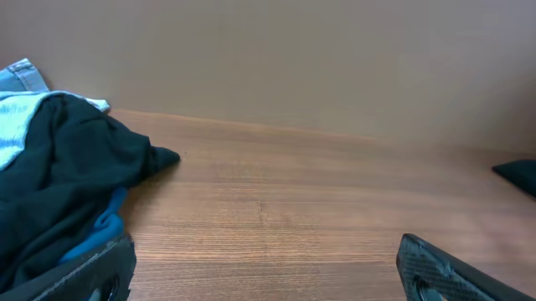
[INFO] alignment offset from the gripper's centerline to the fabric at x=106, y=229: 15.9 centimeters left and 11.4 centimeters down
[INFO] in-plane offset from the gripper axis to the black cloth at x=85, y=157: 20.3 centimeters left and 6.5 centimeters down
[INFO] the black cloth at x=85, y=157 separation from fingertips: 28.8 centimeters
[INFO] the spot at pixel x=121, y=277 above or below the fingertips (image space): below
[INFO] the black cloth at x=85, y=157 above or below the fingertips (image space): above
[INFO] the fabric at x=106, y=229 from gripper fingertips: 23.7 centimeters
